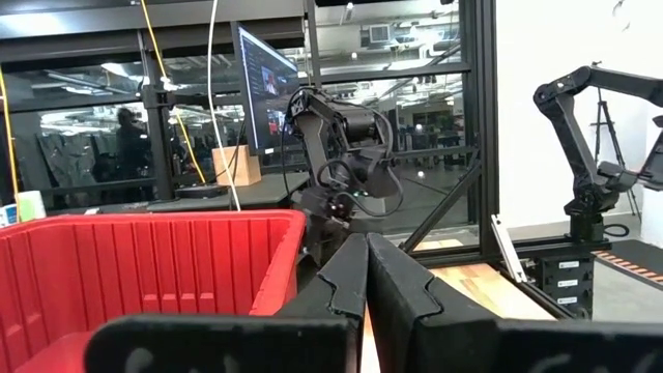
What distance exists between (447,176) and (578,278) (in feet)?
9.82

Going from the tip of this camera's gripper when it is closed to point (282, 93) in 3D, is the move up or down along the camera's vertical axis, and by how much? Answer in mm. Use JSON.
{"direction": "up", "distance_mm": 370}

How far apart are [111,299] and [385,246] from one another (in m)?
0.62

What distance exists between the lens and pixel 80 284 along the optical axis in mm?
543

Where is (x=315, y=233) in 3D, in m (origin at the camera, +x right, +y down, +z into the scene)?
(-0.036, 0.080, 0.623)

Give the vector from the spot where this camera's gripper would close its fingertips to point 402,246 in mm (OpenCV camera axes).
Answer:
(145, 108, 658)

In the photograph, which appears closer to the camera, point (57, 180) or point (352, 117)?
point (352, 117)

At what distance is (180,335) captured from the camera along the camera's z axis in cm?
3.4

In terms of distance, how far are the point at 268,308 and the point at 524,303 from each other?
522 mm

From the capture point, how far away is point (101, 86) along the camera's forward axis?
11.098ft

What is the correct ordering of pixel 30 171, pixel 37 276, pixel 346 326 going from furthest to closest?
1. pixel 30 171
2. pixel 37 276
3. pixel 346 326

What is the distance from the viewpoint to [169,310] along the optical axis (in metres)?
0.56

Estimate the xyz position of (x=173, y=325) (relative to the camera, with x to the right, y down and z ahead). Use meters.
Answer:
(-0.017, 0.014, 0.034)

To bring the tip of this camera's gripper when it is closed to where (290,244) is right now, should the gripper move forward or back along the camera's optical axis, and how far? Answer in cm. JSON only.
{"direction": "forward", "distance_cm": 29.7}

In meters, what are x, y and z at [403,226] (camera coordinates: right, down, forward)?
(0.797, 0.417, 3.897)

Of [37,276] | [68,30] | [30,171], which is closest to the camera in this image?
[37,276]

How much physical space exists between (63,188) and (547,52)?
4.54 m

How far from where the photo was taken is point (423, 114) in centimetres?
354.9

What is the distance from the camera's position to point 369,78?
3.46 meters

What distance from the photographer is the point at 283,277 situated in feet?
1.04

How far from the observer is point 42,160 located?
11.554ft

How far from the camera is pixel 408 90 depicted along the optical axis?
3.51m

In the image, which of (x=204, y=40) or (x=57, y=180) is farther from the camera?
(x=57, y=180)

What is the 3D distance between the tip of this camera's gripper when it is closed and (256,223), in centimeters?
45.6

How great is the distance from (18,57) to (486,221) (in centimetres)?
423.2

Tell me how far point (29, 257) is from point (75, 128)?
12.439 ft

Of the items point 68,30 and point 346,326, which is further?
point 68,30
